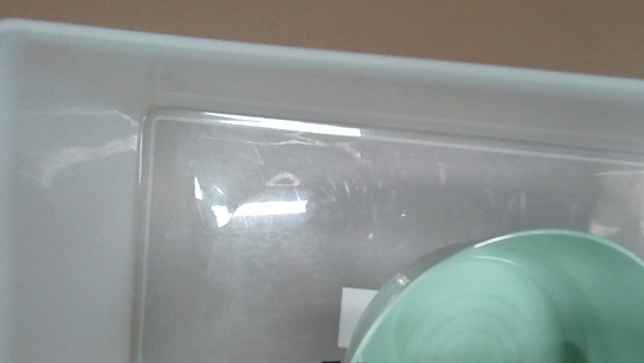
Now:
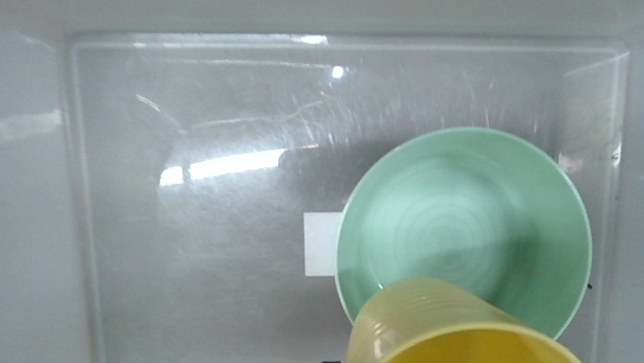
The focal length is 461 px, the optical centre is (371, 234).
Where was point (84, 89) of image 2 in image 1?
[156, 157]
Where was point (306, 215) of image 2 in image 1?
[344, 290]
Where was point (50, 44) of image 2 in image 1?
[134, 118]
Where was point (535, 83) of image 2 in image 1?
[571, 188]
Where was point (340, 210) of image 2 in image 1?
[377, 289]
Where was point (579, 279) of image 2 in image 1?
moved
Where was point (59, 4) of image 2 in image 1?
[151, 90]
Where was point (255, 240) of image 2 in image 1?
[293, 308]
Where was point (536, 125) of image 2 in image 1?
[569, 226]
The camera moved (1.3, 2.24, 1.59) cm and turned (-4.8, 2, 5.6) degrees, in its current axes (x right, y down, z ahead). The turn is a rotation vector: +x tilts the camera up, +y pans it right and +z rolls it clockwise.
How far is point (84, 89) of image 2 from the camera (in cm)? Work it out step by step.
Same point in image 1: (156, 157)
Lens distortion: small
With the camera's turn undone = (156, 157) rotated by (4.8, -2, -5.6) degrees = (124, 138)
Disparity in y = 138 - 89 = 49 px
Pixels from centre = 138 - 234 = -96 px
Depth = (focal length · move down - pixels from centre · move ahead) / disparity = (461 · 2.24 - (-96) · 1.59) / 49 = (1032.64 - (-152.64)) / 49 = 1185.28 / 49 = 24.2 cm
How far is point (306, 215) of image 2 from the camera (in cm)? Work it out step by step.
Same point in image 1: (344, 290)
Lens distortion: small
With the camera's turn undone = (344, 290) rotated by (4.8, -2, -5.6) degrees = (332, 254)
Disparity in y = 254 - 215 = 39 px
Pixels from centre = 254 - 234 = 20 px
Depth = (focal length · move down - pixels from centre · move ahead) / disparity = (461 · 2.24 - 20 · 1.59) / 39 = (1032.64 - 31.8) / 39 = 1000.84 / 39 = 25.7 cm
